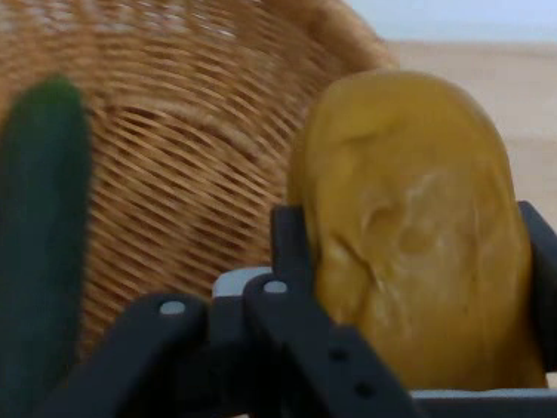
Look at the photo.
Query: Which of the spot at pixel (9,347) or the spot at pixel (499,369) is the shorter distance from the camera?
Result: The spot at pixel (499,369)
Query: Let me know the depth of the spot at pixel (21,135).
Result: 0.324 m
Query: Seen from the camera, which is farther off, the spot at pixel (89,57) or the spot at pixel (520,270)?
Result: The spot at pixel (89,57)
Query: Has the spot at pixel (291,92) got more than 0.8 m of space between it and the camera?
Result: No
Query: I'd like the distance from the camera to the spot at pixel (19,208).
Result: 0.311 m
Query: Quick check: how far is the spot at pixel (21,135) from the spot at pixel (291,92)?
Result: 0.101 m
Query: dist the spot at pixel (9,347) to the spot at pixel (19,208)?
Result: 0.049 m
